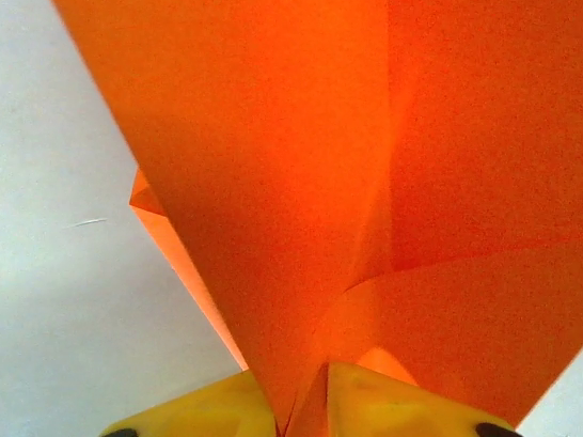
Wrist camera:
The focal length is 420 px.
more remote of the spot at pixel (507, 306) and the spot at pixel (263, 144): the spot at pixel (507, 306)
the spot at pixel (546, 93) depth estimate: 3.7 in
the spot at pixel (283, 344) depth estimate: 3.2 in
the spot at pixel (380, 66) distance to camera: 3.4 in
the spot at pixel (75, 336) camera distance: 3.2 in
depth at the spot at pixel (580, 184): 4.1 in
